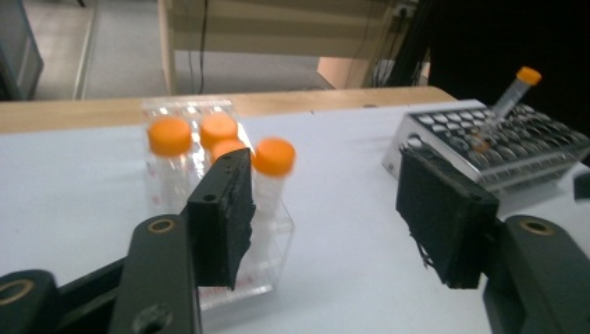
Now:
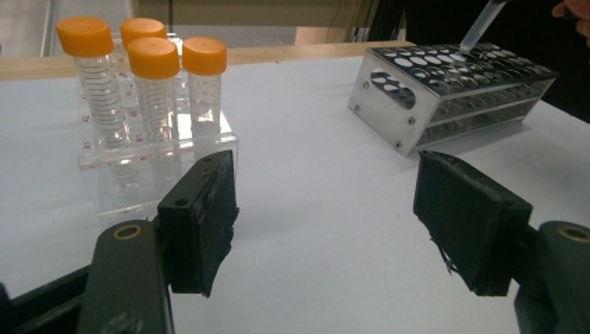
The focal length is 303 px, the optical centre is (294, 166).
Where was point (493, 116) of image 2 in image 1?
[527, 181]
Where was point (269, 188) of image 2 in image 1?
[309, 254]
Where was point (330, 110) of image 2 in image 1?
[364, 167]
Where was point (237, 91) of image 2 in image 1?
hidden
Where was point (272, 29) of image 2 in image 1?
[295, 56]
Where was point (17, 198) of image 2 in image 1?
[78, 256]
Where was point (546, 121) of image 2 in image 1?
hidden
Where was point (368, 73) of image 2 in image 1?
[404, 136]
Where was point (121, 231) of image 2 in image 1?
on the gripper
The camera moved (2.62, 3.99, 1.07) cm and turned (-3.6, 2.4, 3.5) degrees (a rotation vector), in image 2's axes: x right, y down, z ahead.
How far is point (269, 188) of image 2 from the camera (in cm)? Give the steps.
Same point in image 1: (309, 254)
Lens distortion: small
Corrected for the turn = (309, 254) rotated by (3.6, -2.4, -3.5) degrees = (301, 233)
Disparity in y = 233 − 188 = 45 px
Pixels from centre = 233 − 166 = 67 px
Depth = (focal length × move down − pixels from centre × move ahead) / disparity = (303 × 3.99 − 67 × 1.07) / 45 = (1208.97 − 71.69) / 45 = 1137.28 / 45 = 25.3 cm
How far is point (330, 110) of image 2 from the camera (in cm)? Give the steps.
Same point in image 1: (364, 167)
Lens distortion: small
Corrected for the turn = (364, 167) rotated by (3.6, -2.4, -3.5) degrees = (350, 144)
Disparity in y = 144 − 110 = 34 px
Pixels from centre = 144 − 166 = -22 px
Depth = (focal length × move down − pixels from centre × move ahead) / disparity = (303 × 3.99 − (-22) × 1.07) / 34 = (1208.97 − (-23.54)) / 34 = 1232.51 / 34 = 36.3 cm
